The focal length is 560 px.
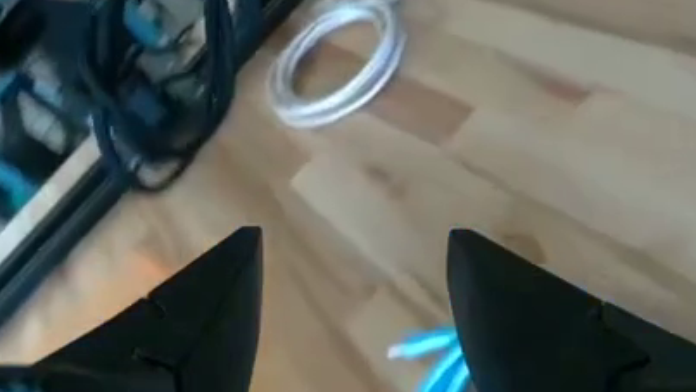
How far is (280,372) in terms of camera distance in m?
0.38

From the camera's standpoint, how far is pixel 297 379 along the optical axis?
1.227 ft

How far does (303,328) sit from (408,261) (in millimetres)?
88

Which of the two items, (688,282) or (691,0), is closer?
(688,282)

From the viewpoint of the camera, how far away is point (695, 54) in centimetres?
34.8

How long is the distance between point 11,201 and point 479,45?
1.89m

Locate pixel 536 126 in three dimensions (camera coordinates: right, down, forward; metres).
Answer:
(0.126, -0.047, 0.381)

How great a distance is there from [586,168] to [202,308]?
0.32m

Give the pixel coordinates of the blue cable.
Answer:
(439,385)

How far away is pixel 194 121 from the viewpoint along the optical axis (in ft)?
2.06

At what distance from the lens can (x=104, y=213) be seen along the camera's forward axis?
2.065ft

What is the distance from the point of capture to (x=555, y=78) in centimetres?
39.4

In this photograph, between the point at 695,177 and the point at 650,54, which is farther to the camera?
the point at 650,54

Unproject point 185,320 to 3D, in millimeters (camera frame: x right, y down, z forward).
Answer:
(-20, 15, 68)

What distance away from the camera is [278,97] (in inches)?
21.75

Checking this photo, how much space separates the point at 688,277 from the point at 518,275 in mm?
245

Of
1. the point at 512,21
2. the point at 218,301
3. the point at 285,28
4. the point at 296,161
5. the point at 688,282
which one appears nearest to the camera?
the point at 218,301

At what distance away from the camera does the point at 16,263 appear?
64.0cm
